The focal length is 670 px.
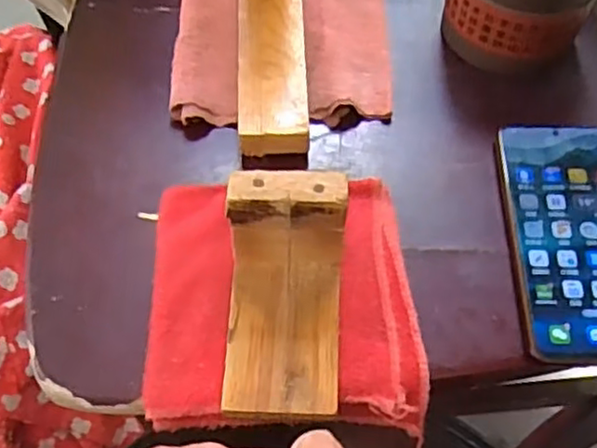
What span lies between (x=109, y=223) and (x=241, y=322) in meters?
0.12

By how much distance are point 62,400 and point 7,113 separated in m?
0.48

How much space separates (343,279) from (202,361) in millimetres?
95

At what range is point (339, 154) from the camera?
458mm

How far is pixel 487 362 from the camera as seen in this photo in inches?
15.04

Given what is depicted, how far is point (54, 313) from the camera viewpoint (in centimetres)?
39.0

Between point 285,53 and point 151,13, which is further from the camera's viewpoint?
point 151,13

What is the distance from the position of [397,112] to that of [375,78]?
27mm

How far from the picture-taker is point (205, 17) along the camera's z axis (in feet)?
1.66

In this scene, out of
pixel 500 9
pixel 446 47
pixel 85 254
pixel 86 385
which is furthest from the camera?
pixel 446 47

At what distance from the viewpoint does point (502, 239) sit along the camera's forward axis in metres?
0.42

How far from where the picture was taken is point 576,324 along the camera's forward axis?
380mm

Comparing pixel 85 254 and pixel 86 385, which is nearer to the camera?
pixel 86 385

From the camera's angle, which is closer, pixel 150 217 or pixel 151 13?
pixel 150 217

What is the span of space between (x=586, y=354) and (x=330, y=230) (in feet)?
0.53

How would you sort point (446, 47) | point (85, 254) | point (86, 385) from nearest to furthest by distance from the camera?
point (86, 385), point (85, 254), point (446, 47)

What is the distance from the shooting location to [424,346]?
1.263 feet

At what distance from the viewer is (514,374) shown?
38.3 centimetres

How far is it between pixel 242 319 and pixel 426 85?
228mm

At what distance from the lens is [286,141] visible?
1.451 feet

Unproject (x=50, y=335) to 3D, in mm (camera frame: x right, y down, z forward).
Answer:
(-145, 65, 386)

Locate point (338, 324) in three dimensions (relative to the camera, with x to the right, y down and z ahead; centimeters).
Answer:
(2.2, 5.6, 36.9)

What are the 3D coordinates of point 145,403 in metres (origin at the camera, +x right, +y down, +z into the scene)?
(-0.084, 0.100, 0.362)
